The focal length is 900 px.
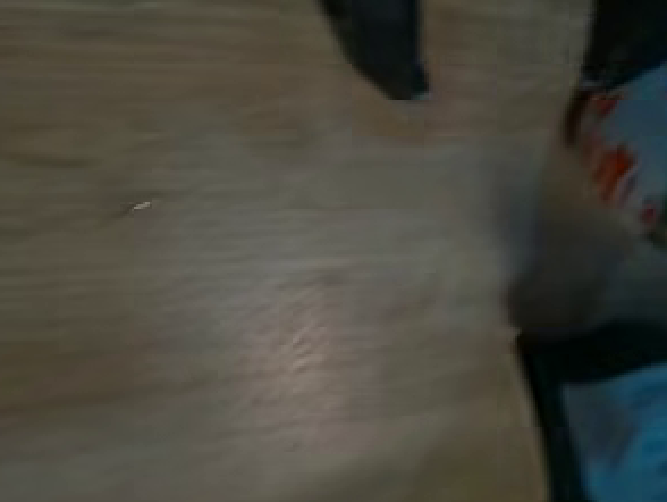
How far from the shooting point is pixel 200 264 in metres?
0.204

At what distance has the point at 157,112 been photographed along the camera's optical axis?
172 mm

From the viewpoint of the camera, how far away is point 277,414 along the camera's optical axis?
0.253 meters

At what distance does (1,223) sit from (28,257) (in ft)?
0.035

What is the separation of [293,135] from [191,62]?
28 mm

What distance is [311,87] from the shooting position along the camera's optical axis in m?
0.177

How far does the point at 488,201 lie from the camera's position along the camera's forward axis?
0.707 ft

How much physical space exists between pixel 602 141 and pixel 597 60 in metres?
0.103

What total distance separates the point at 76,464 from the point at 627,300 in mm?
157

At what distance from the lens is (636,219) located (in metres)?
0.194

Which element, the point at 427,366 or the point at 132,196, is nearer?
the point at 132,196

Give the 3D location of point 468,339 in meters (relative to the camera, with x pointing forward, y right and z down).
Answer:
(0.253, 0.038, 0.025)

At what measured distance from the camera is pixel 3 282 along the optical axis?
19.1 cm

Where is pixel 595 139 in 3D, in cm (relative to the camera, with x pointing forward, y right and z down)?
(20.0, 6.0, -2.5)

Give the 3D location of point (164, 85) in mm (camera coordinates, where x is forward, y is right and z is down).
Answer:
(168, -31, -30)

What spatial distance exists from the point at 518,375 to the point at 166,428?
104 millimetres

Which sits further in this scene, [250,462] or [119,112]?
[250,462]

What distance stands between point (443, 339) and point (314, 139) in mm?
86

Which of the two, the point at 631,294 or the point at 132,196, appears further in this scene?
the point at 631,294

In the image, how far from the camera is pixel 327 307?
8.93 inches

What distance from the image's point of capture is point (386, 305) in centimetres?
23.3
